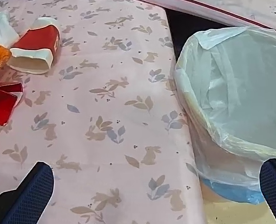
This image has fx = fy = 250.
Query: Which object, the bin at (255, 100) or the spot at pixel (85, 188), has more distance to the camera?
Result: The bin at (255, 100).
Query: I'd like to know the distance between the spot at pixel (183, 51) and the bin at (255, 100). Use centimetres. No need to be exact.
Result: 23 cm.
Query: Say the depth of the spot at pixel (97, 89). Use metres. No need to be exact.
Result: 0.33 m.
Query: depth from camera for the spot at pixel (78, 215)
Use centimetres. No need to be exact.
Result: 23 cm.
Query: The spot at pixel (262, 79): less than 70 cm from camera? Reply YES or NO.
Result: YES.
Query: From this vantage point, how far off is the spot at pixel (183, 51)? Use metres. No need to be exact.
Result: 0.35 m.
